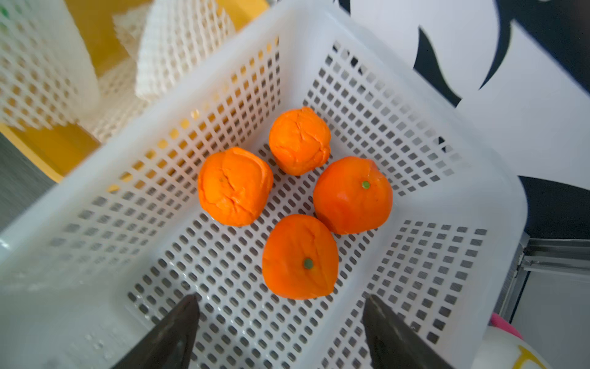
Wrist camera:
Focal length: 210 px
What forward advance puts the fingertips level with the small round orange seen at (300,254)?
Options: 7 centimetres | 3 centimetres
7 centimetres
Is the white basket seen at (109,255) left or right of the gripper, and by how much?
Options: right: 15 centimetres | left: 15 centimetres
left: 15 centimetres
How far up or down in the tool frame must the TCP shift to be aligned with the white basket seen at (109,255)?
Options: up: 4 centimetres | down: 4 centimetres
down: 4 centimetres
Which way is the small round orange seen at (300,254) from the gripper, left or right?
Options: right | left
right
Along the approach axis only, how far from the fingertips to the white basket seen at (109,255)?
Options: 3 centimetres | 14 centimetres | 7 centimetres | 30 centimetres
7 centimetres
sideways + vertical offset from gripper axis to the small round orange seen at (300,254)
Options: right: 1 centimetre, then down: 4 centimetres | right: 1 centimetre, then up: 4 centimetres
right: 1 centimetre, then down: 4 centimetres
